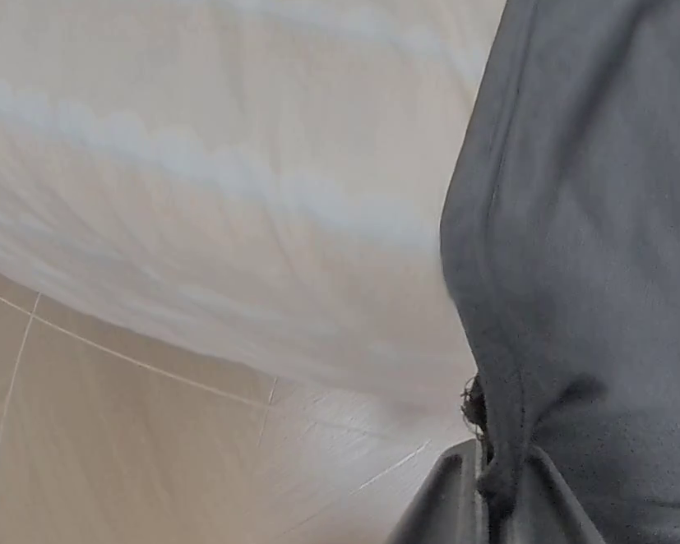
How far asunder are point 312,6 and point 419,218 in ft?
0.352

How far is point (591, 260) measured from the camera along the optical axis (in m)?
0.121

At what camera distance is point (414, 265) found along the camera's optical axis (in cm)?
14.2

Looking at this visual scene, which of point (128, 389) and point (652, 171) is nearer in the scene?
point (652, 171)

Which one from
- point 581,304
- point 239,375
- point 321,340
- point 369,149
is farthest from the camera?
point 239,375

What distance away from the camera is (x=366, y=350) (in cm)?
19.3

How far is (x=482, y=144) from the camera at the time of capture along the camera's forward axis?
0.448ft

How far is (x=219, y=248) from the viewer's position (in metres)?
0.161

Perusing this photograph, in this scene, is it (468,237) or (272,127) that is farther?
(272,127)

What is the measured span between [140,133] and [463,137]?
121 millimetres

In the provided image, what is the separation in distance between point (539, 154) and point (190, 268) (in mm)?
140

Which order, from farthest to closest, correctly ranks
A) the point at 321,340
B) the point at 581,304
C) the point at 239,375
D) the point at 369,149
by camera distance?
the point at 239,375
the point at 321,340
the point at 369,149
the point at 581,304

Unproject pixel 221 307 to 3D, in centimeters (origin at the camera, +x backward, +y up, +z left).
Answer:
(-19.5, -1.6, 5.2)

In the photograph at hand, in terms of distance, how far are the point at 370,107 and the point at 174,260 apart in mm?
98

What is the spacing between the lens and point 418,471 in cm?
48.4

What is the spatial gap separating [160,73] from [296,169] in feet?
0.246

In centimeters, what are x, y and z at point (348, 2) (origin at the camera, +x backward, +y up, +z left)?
(-16.7, 11.4, 0.3)

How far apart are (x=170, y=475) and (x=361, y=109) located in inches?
20.74

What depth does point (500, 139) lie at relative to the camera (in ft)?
0.437

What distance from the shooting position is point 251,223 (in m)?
0.153

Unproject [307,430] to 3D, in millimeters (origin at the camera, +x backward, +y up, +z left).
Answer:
(-513, -187, 45)

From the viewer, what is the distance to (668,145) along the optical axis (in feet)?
0.412
